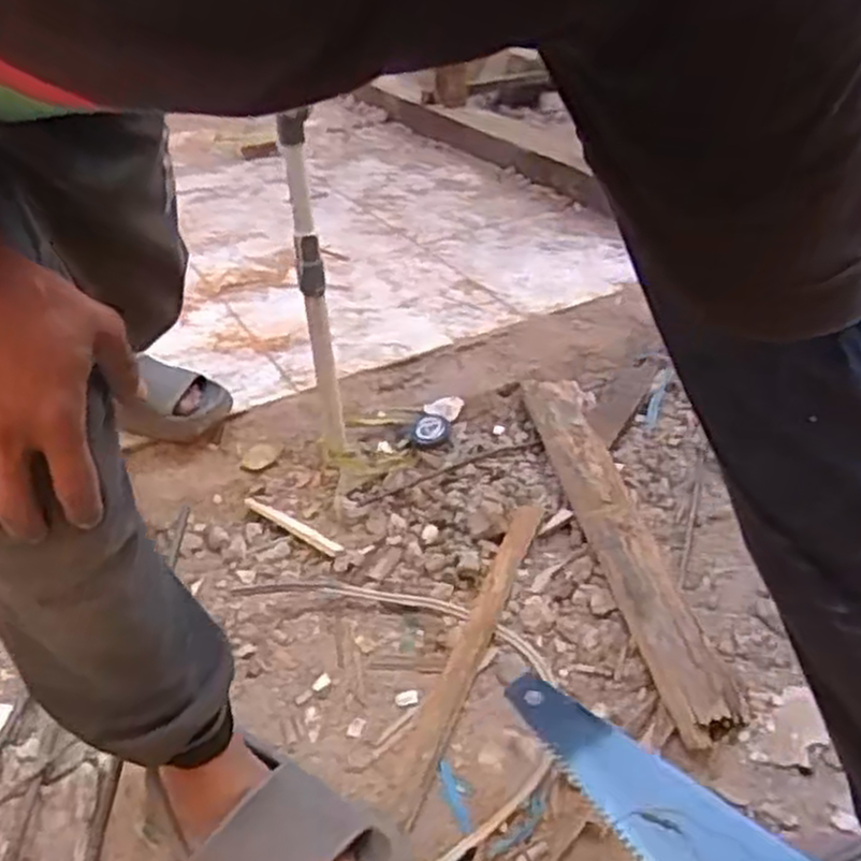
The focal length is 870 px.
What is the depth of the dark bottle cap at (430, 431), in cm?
123.0
